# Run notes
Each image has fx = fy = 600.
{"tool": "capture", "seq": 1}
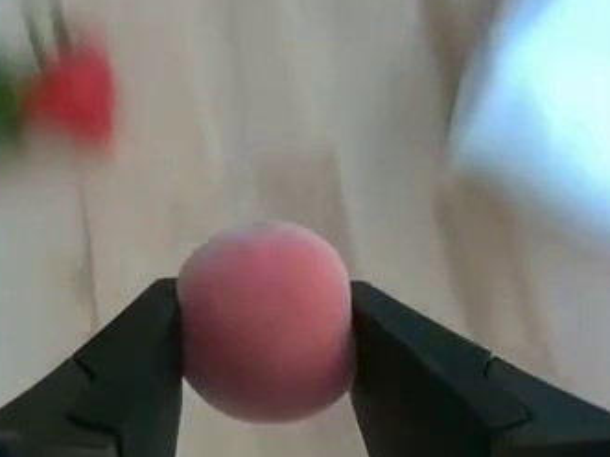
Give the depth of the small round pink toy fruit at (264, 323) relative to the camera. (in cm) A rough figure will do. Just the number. 9
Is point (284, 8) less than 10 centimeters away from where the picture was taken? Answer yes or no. no
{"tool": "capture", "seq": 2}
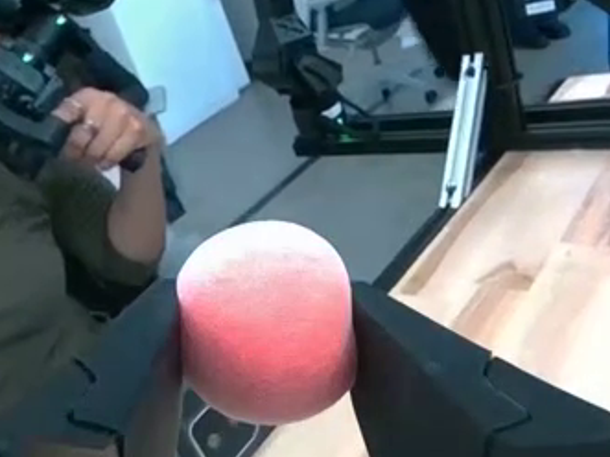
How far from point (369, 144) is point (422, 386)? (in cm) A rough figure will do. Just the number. 68
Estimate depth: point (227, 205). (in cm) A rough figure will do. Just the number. 282
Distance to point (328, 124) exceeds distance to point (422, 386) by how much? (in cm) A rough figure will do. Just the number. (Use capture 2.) 70
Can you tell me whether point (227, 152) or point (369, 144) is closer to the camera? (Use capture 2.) point (369, 144)
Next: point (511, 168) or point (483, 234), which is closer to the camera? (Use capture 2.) point (483, 234)
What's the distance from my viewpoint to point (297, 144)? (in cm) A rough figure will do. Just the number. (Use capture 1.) 21
